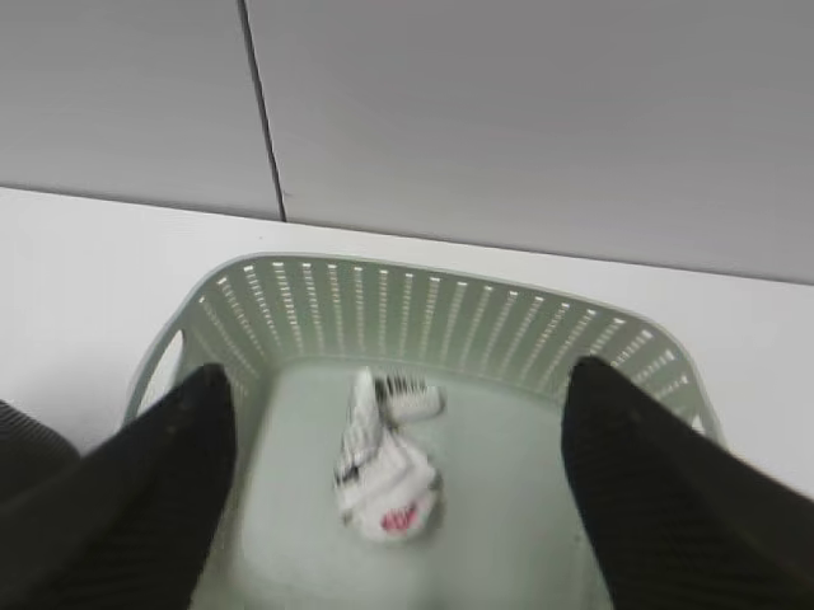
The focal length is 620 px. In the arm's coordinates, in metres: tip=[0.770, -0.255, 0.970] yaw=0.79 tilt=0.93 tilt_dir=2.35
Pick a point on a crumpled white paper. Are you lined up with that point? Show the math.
Crumpled white paper: at (382, 465)
Spot straight below the gripper: (394, 526)
Offset right in the picture ≈ -0.005 m
Offset up in the picture ≈ 0.023 m
Picture right, in the arm's axes = (cos(yaw), sin(yaw)) = (cos(0.79), sin(0.79)) = (0.704, 0.710)
Picture up, in the arm's axes = (-sin(yaw), cos(yaw)) = (-0.710, 0.704)
Move = offset right × picture right + offset up × picture up = -0.005 × (0.704, 0.710) + 0.023 × (-0.710, 0.704) = (-0.020, 0.013) m
Target = tip + move = (0.770, -0.255) + (-0.020, 0.013) = (0.750, -0.242) m
Distance to move = √((-0.020)² + 0.013²) = 0.024 m
Lined up (within 0.02 m)? 0.024 ≥ 0.02, so no
